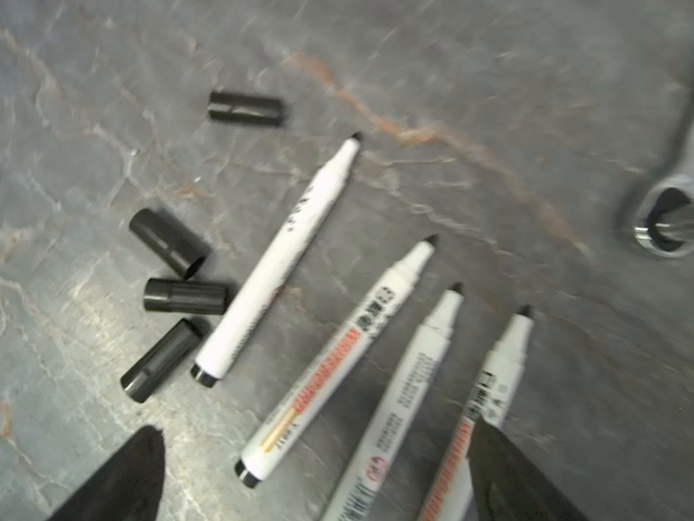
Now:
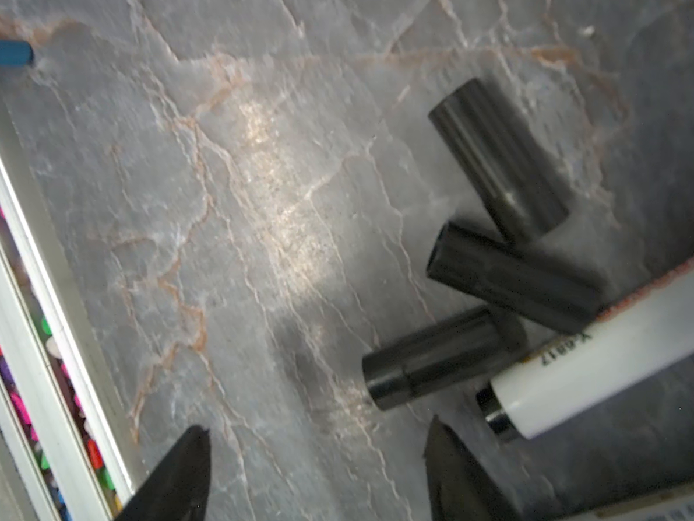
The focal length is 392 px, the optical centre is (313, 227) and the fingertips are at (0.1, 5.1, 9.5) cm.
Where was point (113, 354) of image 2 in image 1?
out of view
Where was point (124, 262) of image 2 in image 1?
out of view
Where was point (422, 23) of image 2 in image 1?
[123, 190]
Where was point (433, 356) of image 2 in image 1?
[162, 357]
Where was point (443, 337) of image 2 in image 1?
[164, 343]
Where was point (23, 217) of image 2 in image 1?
out of view
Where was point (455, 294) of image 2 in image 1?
[166, 316]
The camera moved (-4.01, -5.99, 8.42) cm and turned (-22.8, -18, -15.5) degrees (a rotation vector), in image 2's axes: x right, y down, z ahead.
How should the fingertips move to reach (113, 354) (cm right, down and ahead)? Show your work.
Match in image 1: out of view, so can't triangulate
Depth ≈ 13.7 cm
Right of the camera ≈ -7.0 cm
Down from the camera ≈ 4.1 cm
From the fingertips = (right, down, depth) − fingertips = (-7.0, 4.1, 13.7) − (0.1, 5.1, 9.5) = (-7.1, -1.0, 4.2) cm
Between the fingers? no
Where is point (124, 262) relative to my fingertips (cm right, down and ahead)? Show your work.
Match in image 1: out of view, so can't triangulate
Depth ≈ 12.9 cm
Right of the camera = (x − centre x) × depth ÷ focal length = (124 − 313) × 12.9 ÷ 392 = -6.2 cm
Down from the camera = (y − centre y) × depth ÷ focal length = (262 − 227) × 12.9 ÷ 392 = 1.2 cm
From the fingertips = (right, down, depth) − fingertips = (-6.2, 1.2, 12.9) − (0.1, 5.1, 9.5) = (-6.3, -3.9, 3.4) cm
Between the fingers? no
